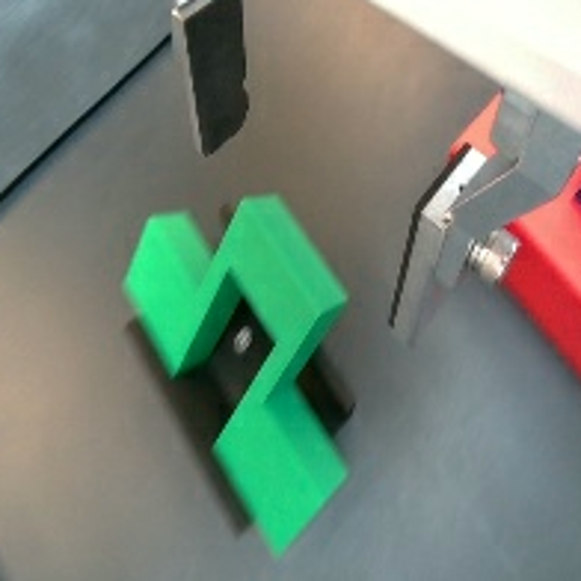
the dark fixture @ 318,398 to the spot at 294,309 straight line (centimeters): 7.3
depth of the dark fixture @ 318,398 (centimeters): 28.3
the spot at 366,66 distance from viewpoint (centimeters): 35.9
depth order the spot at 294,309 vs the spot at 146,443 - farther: spot at 146,443
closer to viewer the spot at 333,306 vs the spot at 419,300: spot at 419,300
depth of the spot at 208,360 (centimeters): 30.7
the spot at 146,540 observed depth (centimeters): 29.0
